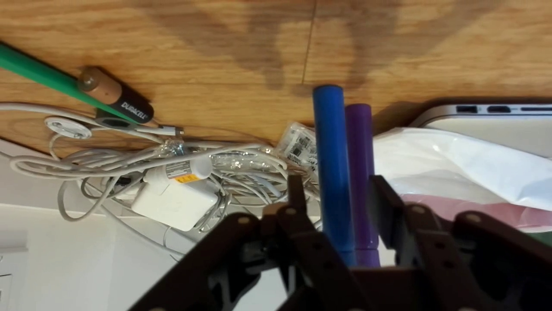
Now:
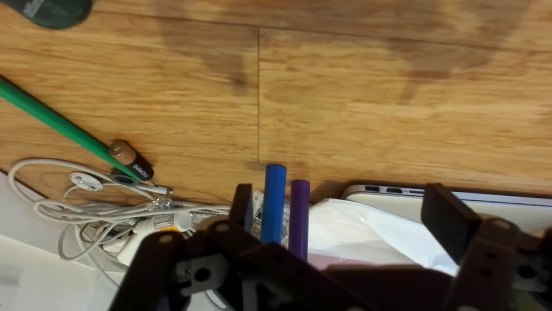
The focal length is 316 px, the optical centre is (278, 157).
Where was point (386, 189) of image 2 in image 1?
[487, 108]
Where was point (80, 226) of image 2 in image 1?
[80, 179]
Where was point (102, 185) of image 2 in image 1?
[91, 130]
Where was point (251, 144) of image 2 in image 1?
[294, 55]
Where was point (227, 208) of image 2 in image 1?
[256, 146]
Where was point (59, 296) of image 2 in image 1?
[78, 251]
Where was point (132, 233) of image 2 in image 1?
[143, 181]
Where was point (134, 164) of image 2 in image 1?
[122, 102]
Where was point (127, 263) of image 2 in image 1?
[143, 214]
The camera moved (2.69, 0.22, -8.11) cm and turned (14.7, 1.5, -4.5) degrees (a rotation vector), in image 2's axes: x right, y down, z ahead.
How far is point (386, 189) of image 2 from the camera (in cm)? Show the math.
Match in image 1: (487, 108)
Lens distortion: small
Corrected for the turn = (487, 108) rotated by (-14.7, -1.5, 4.5) degrees = (475, 206)
Disparity in x = 475 - 386 = 89 px
Pixels from centre = 475 - 278 = 197 px
Depth = (focal length × move right - pixels from centre × move ahead) / disparity = (316 × 2.69 - 197 × (-8.11)) / 89 = (850.04 - (-1597.67)) / 89 = 2447.71 / 89 = 27.5 cm
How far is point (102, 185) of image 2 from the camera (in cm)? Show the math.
Match in image 1: (91, 130)
Lens distortion: small
Corrected for the turn = (91, 130) rotated by (-14.7, -1.5, 4.5) degrees = (78, 196)
Disparity in x = 78 - 102 = -24 px
Pixels from centre = 78 - 278 = -200 px
Depth = (focal length × move right - pixels from centre × move ahead) / disparity = (316 × 2.69 - (-200) × (-8.11)) / (-24) = (850.04 - 1622) / (-24) = -771.96 / (-24) = 32.2 cm
